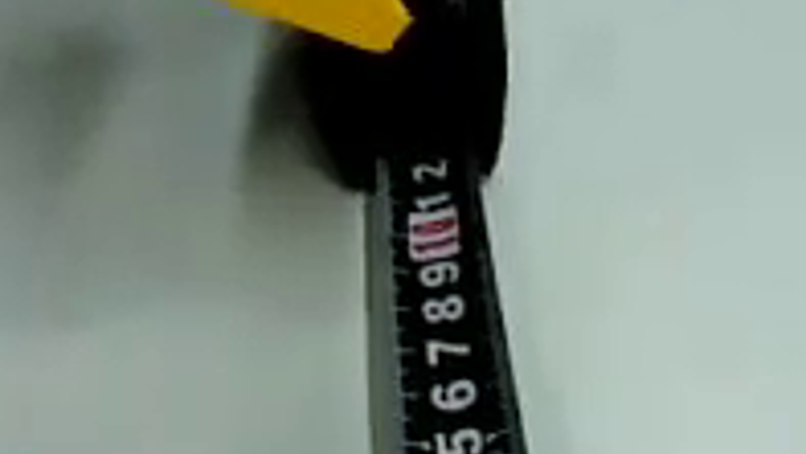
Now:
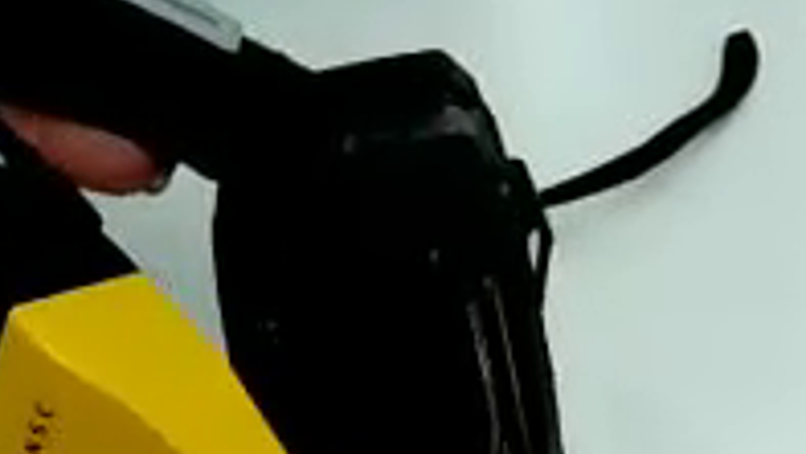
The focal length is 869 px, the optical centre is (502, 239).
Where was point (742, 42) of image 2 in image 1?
out of view
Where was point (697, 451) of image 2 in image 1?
[613, 89]
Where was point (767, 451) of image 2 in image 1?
[667, 95]
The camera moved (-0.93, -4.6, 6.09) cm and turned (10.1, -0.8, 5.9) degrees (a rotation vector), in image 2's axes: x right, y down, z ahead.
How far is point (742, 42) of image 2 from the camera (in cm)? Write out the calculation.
Match in image 1: out of view, so can't triangulate
Depth by eye ≈ 28.8 cm
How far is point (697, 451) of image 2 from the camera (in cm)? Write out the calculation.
Match in image 1: (613, 89)
Lens distortion: too large to triangulate
Depth by eye ≈ 17.0 cm
